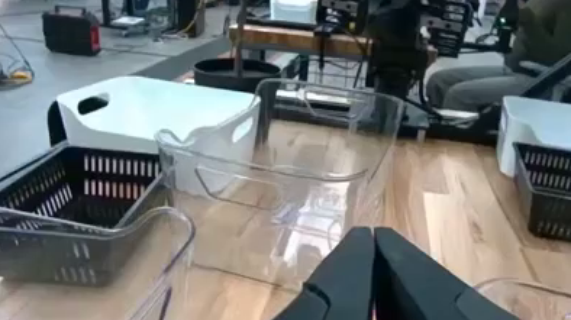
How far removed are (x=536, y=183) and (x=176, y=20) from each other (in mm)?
5475

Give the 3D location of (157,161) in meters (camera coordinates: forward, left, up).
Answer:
(0.492, 0.128, -0.002)

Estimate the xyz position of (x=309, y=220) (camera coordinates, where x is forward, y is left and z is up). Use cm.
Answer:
(48.0, -2.6, -6.2)

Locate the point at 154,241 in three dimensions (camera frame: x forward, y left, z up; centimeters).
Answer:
(43.4, 11.6, -7.3)

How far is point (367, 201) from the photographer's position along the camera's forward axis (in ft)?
1.697

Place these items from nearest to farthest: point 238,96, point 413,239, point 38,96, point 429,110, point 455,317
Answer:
1. point 455,317
2. point 413,239
3. point 238,96
4. point 429,110
5. point 38,96

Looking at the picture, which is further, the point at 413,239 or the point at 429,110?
the point at 429,110

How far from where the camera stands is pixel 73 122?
0.540 metres

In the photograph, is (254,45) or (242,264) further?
(254,45)

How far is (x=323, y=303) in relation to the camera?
0.067 meters

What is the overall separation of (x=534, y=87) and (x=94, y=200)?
641mm

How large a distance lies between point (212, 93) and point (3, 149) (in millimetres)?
2629

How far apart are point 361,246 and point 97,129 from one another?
0.494 metres

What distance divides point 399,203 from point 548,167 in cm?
21.3

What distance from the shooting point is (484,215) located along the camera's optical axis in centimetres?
50.6

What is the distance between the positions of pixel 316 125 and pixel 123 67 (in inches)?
168.10

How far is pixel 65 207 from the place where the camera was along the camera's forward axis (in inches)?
19.12

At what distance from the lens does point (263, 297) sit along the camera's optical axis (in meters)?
0.364

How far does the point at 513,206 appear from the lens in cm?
52.9

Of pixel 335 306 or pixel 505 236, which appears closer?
pixel 335 306

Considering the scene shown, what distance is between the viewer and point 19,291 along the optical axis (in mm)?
362

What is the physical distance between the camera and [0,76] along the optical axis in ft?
12.943

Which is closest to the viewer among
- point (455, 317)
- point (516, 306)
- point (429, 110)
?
point (455, 317)
